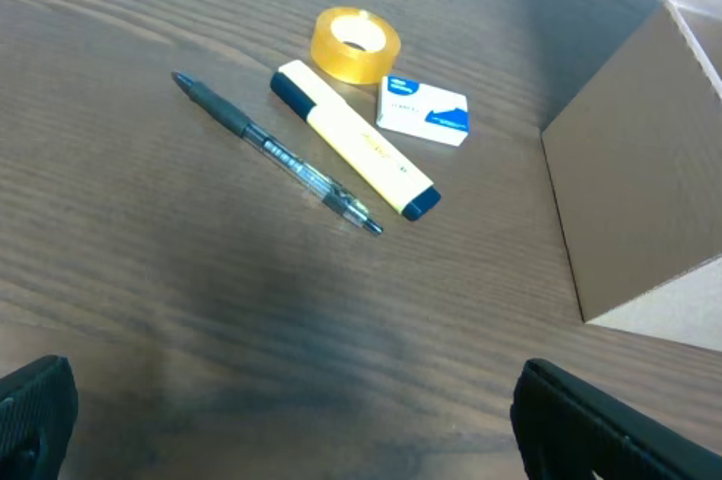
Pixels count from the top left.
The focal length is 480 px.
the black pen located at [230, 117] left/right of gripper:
left
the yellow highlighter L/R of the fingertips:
right
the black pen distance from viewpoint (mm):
255
